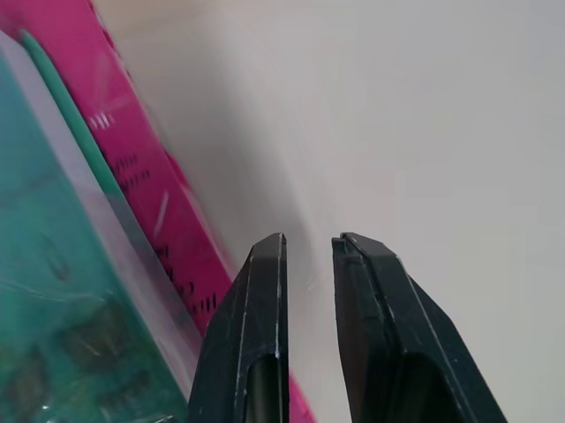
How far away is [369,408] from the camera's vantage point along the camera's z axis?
6.6 cm

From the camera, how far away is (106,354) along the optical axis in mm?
84

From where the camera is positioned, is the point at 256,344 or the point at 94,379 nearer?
the point at 256,344

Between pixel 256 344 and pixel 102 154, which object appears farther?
pixel 102 154

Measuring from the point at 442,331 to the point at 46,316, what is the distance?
9.1 cm

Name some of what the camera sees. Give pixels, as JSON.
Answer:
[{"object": "teal book", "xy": [53, 292]}]

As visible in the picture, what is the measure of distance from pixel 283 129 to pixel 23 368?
0.129 m

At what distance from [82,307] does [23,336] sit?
18mm

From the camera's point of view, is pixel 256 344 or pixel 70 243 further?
pixel 70 243

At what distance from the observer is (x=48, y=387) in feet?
0.277

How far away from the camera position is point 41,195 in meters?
0.087

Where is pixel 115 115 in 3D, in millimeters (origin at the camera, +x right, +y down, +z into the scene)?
(-51, -31, 108)

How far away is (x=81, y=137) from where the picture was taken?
0.340 feet

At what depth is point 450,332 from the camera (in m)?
0.061

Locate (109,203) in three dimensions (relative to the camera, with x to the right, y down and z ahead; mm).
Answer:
(-48, -3, 98)

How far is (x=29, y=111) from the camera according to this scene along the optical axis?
0.092m

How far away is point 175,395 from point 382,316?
0.055 metres

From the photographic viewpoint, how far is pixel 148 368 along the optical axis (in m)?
0.084
